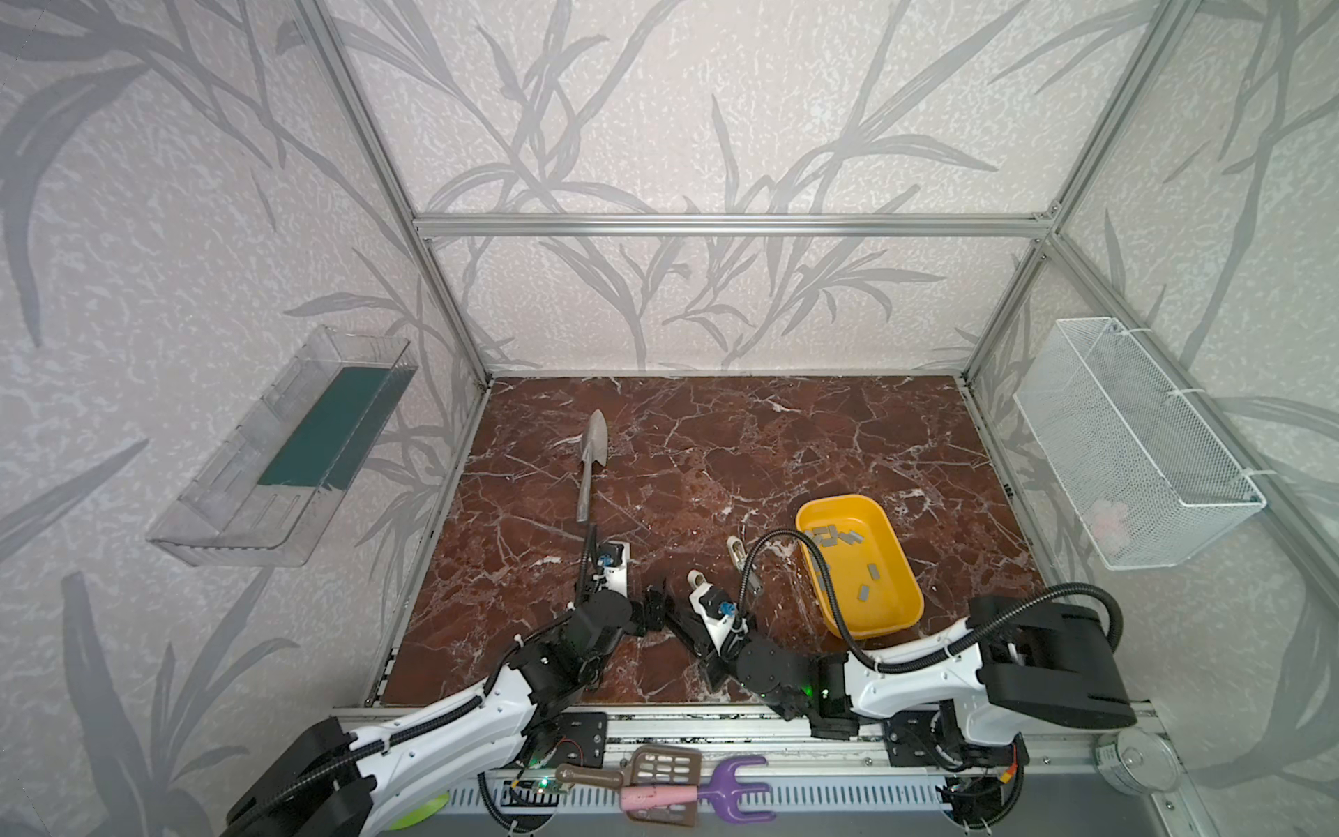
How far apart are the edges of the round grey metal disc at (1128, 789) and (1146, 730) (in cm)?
8.2
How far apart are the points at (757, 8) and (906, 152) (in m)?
0.34
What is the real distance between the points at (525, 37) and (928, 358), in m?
1.04
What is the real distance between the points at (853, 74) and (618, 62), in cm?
36.2
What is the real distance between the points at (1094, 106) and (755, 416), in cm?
79.2
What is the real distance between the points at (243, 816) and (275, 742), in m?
0.32
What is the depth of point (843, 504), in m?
0.95
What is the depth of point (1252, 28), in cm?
64.3
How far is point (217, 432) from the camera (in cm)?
60.3
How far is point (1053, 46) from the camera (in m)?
0.77
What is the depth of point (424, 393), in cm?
104.5
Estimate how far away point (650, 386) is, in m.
1.22
